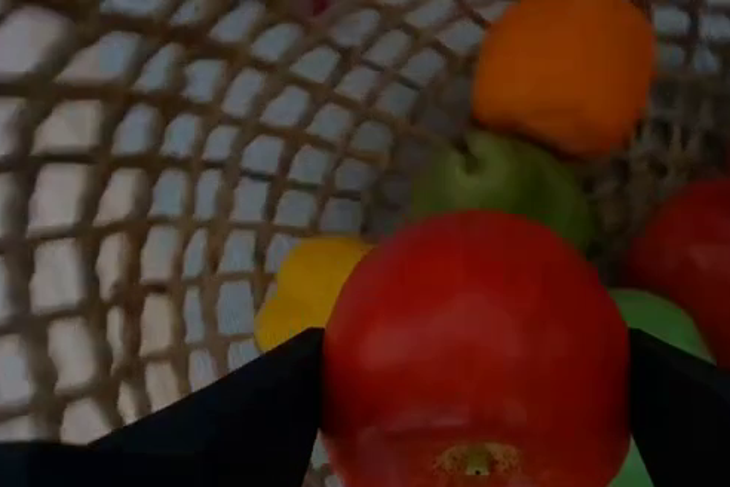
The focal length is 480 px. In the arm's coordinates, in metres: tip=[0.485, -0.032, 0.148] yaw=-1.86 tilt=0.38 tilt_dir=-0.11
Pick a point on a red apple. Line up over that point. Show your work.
Red apple: at (474, 370)
Going straight down, the gripper lands at: (479, 356)
Gap right in the image: about -0.001 m
Gap up in the image: about -0.001 m
Image right, in the arm's axes = (cos(yaw), sin(yaw)) = (cos(-1.86), sin(-1.86)) = (-0.285, -0.958)
Image up, in the arm's axes = (-sin(yaw), cos(yaw)) = (0.958, -0.285)
Move = gap right * image right + gap up * image up = -0.001 * (-0.285, -0.958) + (-0.001) * (0.958, -0.285) = (-0.001, 0.001) m
New position = tip + move = (0.485, -0.032) + (-0.001, 0.001) = (0.484, -0.031) m
Length of the move = sqrt((-0.001)^2 + 0.001^2) = 0.001 m
Lined up before moving (within 0.02 m)? 0.001 < 0.02, so yes
